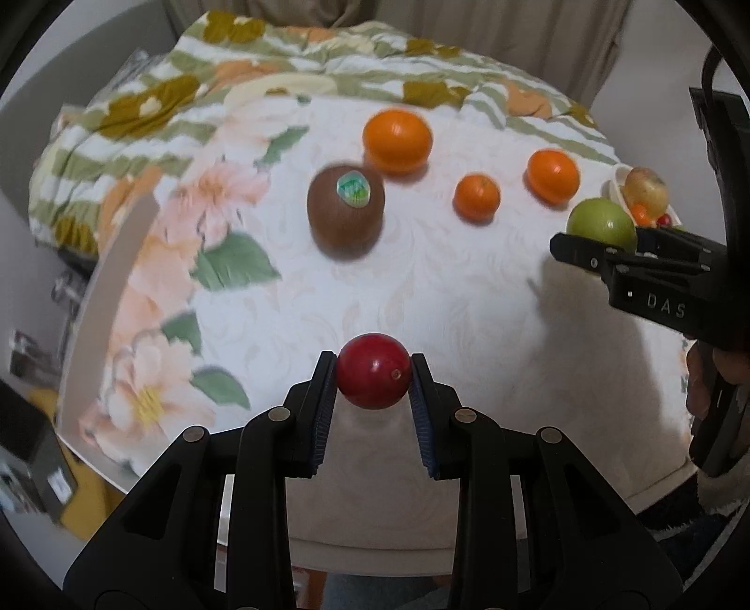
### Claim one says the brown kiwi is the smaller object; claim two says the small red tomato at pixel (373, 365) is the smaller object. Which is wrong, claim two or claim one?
Claim one

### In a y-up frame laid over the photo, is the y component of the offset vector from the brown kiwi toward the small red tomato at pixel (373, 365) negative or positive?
Negative

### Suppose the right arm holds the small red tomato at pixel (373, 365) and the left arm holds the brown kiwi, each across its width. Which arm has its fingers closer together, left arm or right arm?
Right arm

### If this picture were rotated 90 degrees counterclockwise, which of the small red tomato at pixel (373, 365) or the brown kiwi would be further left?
The brown kiwi

